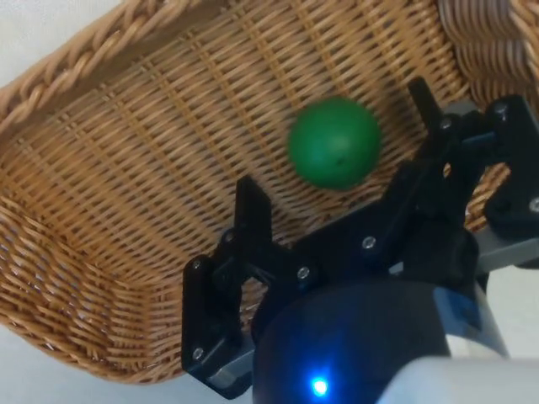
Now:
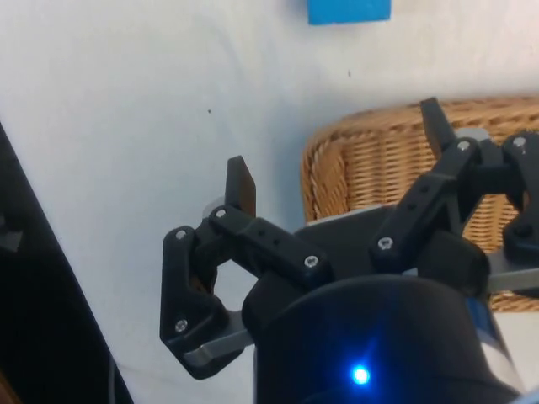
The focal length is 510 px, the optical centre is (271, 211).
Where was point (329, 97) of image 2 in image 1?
out of view
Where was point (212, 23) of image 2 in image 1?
out of view
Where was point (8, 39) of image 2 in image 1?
out of view
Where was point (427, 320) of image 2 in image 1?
on the gripper
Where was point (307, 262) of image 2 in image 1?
moved
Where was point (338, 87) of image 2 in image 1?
out of view
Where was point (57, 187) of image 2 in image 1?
out of view
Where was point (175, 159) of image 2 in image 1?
out of view
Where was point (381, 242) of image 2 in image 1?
moved
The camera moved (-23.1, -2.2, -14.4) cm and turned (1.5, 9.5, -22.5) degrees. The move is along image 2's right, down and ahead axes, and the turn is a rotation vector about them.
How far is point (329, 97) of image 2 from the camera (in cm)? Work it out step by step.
Same point in image 1: out of view, so can't triangulate
Estimated depth ≈ 39.2 cm
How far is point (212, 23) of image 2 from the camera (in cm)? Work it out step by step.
Same point in image 1: out of view, so can't triangulate
Estimated depth ≈ 36.8 cm
